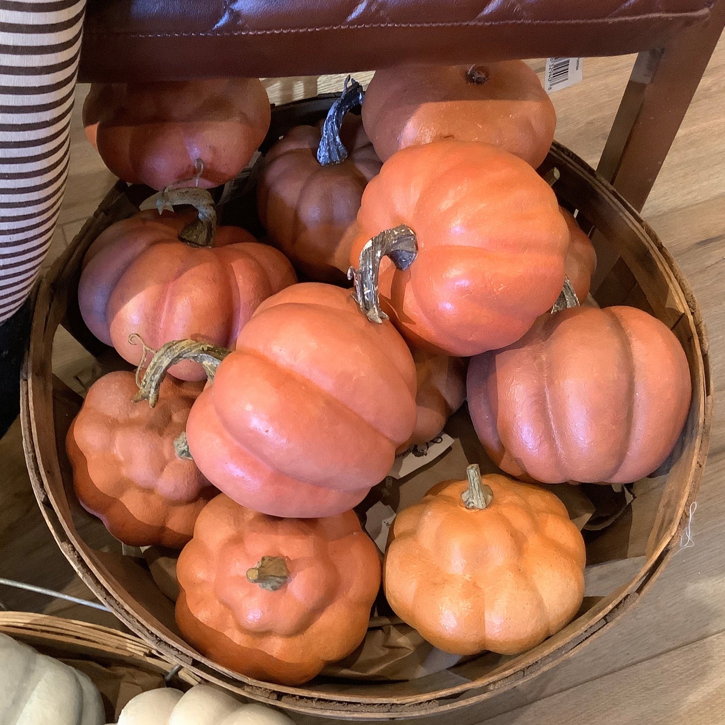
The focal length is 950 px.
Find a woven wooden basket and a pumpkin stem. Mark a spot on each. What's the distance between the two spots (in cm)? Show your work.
Woven wooden basket: pixel (473, 676), depth ≈ 65.1 cm
Pumpkin stem: pixel (371, 267), depth ≈ 57.7 cm
Difference in the image plane ≈ 28.2 cm
Depth difference = 65.1 - 57.7 = 7.4 cm
Total distance = sqrt(difference in the image plane^2 + depth difference^2) = sqrt(28.2^2 + 7.4^2) = 29.2 cm
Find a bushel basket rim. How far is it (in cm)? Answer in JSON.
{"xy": [320, 700], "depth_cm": 64.9}
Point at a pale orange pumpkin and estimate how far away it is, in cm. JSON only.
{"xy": [301, 404], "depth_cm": 55.1}
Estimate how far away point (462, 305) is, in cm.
58.6
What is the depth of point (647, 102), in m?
0.683
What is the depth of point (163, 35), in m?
0.546
